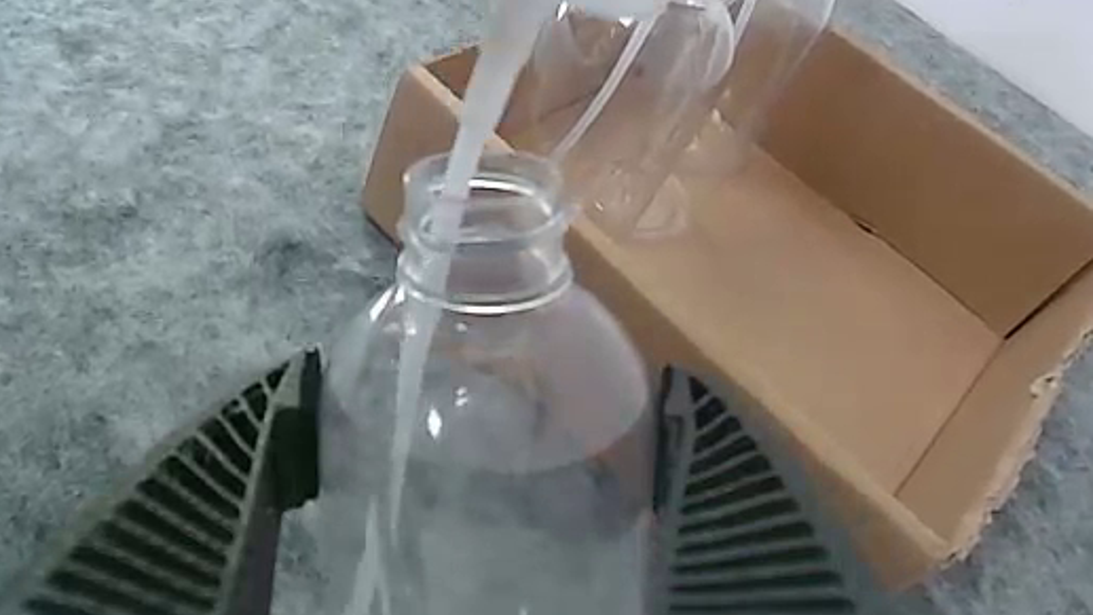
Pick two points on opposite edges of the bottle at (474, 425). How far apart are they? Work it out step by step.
Actual span ≈ 4.3 cm
Opposite edges: (322, 425), (654, 425)
Span in the image = 654 - 322 = 332 px
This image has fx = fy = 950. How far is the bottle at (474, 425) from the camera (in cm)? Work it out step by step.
Distance = focal length · actual span / span in the image = 950 · 4.3 / 332 = 12.3 cm
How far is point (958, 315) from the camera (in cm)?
31.3
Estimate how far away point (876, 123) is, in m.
0.315
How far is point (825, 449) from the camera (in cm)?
18.5
